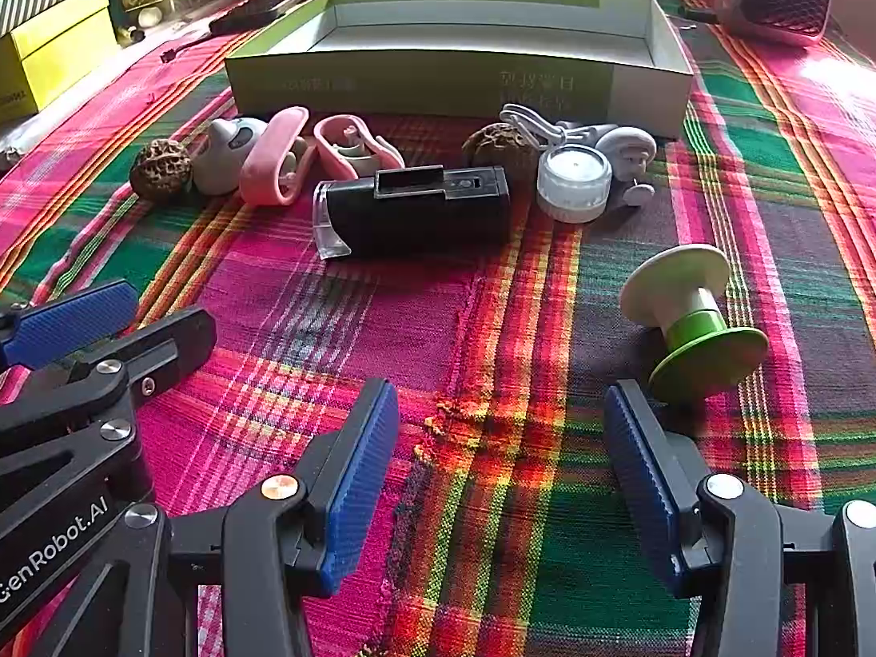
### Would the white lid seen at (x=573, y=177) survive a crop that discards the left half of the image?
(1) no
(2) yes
(2)

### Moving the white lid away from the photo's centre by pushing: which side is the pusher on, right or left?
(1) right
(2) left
(2)

